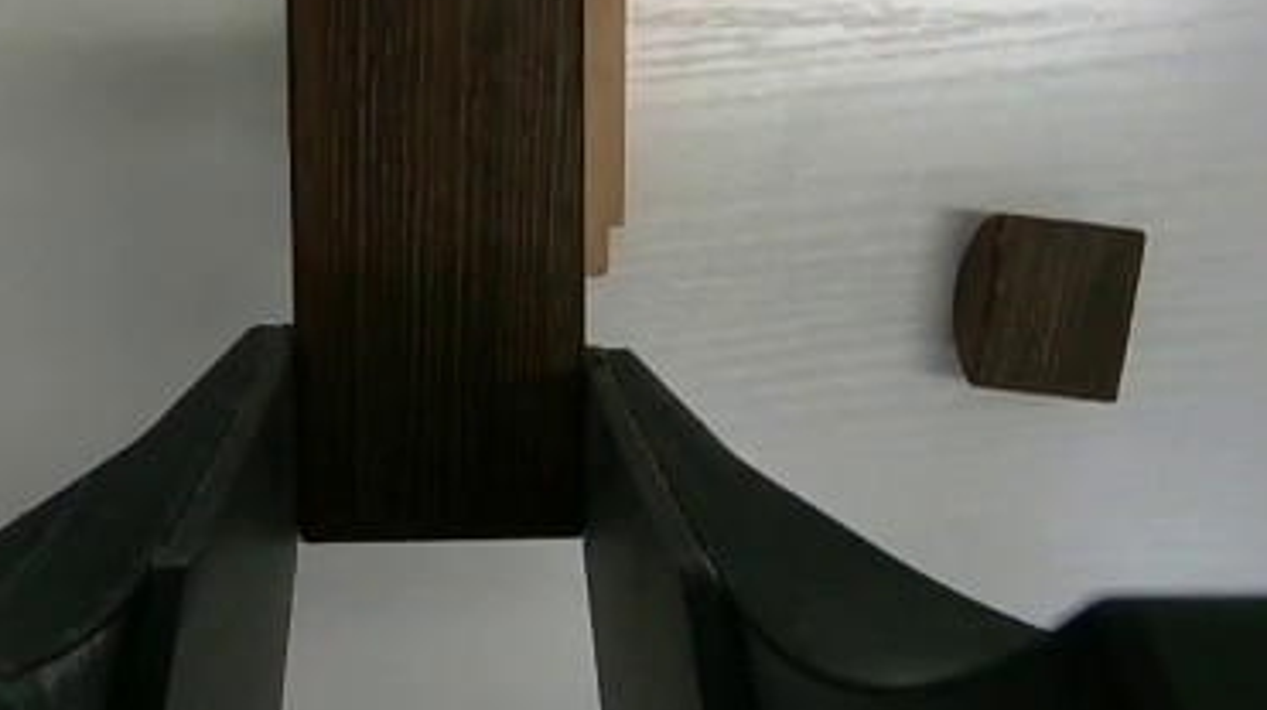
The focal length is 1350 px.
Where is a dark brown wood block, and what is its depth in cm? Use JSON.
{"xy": [438, 69], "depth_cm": 13.2}
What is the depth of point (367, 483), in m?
0.14
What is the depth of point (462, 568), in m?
0.29
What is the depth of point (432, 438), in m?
0.14
